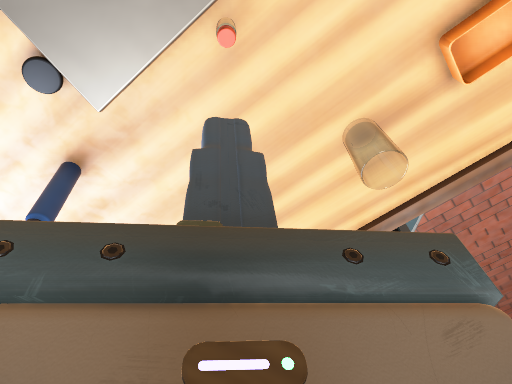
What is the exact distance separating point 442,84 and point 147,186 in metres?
0.404

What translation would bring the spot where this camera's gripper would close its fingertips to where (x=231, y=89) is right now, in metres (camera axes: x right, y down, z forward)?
(-0.015, -0.095, 0.246)

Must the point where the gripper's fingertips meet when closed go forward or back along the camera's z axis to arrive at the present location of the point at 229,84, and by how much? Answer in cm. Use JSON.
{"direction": "forward", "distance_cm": 24.2}

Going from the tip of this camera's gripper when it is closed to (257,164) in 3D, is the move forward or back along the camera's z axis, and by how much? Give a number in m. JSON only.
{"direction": "back", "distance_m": 0.036}

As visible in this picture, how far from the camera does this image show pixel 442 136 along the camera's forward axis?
47.1cm

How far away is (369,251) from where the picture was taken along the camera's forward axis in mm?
78

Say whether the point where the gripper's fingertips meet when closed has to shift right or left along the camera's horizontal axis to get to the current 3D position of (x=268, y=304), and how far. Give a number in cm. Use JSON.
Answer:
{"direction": "right", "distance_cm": 1.7}

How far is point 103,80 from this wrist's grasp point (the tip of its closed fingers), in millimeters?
242

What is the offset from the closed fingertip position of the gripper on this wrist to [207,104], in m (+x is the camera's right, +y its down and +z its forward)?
(-0.044, -0.080, 0.255)

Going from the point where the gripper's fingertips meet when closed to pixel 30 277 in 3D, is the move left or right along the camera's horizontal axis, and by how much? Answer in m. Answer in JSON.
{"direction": "left", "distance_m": 0.026}

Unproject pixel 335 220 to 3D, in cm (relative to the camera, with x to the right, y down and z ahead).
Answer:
(12.6, 4.5, 55.0)

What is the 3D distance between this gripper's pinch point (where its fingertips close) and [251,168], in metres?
0.044

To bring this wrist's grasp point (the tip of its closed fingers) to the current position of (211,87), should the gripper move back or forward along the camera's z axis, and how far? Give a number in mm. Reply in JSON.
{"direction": "forward", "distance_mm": 243}

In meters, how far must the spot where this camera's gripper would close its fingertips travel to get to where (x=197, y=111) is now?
0.275

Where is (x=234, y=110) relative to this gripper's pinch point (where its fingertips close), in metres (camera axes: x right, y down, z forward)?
(-0.012, -0.074, 0.262)

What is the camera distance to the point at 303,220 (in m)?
0.544

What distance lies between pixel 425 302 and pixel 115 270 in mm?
62

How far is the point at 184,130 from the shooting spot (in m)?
0.434

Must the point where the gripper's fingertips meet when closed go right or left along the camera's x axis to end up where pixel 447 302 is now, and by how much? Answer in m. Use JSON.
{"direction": "right", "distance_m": 0.054}

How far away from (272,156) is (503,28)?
0.300 m
